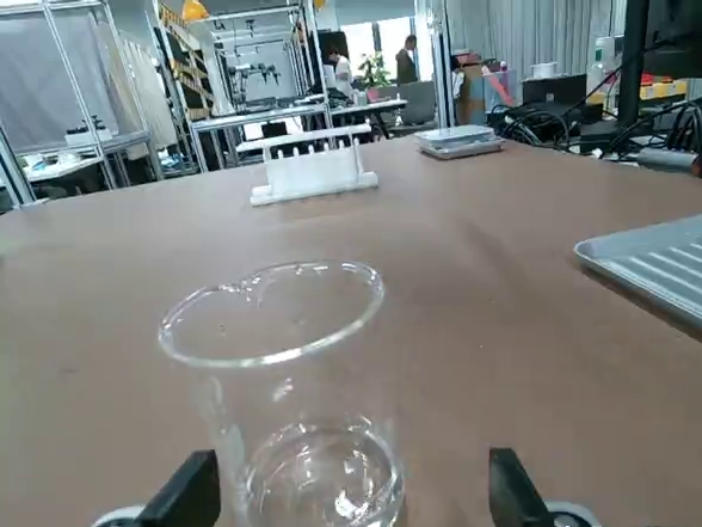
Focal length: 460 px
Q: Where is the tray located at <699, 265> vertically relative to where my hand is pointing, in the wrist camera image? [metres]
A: 0.049 meters up.
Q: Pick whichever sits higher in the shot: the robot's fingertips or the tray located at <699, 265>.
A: The tray located at <699, 265>.
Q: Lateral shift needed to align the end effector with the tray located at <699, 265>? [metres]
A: 0.248 meters right.
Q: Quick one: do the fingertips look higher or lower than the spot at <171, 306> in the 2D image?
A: Lower.
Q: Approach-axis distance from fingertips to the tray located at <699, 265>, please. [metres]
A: 0.201 meters.
